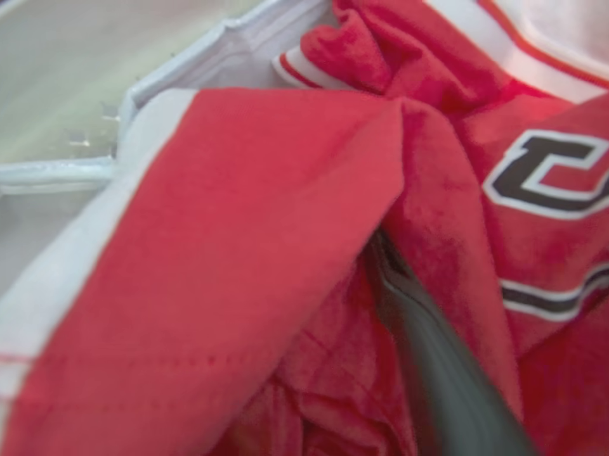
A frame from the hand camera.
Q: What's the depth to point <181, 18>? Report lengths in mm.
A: 192 mm from the camera.
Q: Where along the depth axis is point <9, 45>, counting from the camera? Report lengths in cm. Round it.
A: Around 17 cm.
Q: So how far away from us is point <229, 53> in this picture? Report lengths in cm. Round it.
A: Looks like 10 cm.
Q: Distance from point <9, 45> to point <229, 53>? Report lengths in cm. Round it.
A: It's about 18 cm.
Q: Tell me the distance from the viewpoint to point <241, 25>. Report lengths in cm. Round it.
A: Roughly 9 cm.
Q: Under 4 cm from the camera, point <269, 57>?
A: No.
